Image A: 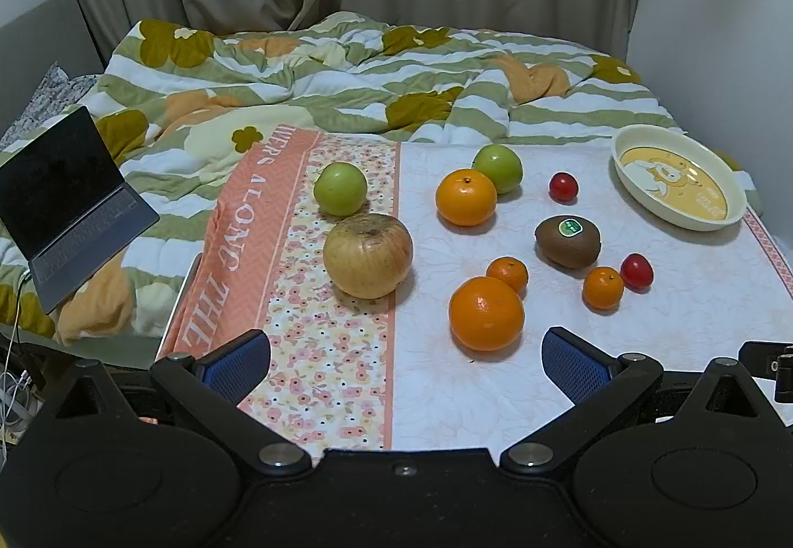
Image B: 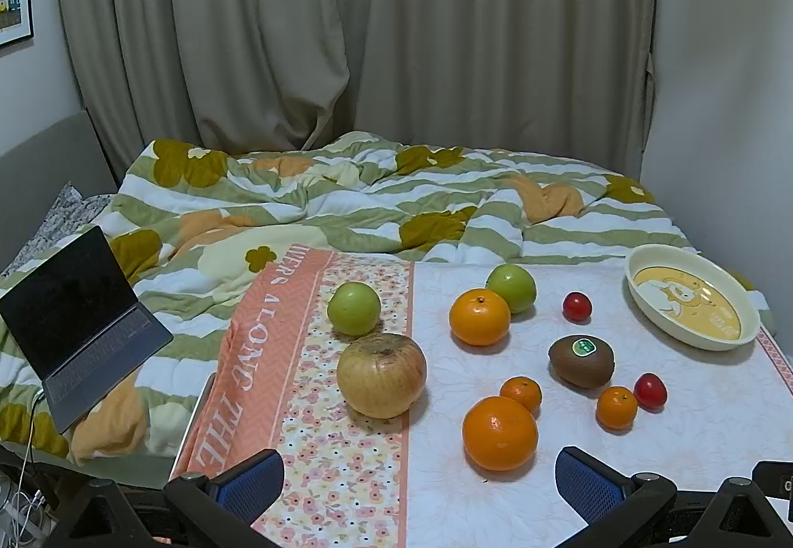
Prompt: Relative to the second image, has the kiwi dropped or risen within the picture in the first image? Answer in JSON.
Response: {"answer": "risen"}

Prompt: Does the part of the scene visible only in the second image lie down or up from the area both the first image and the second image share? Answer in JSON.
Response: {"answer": "up"}

